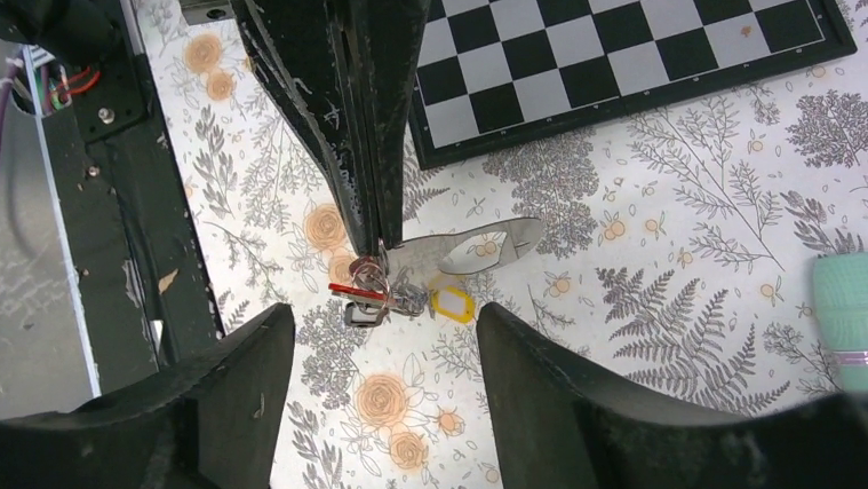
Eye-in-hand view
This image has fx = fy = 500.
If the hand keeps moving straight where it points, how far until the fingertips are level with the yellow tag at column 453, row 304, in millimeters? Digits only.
135
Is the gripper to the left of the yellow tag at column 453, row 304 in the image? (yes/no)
yes
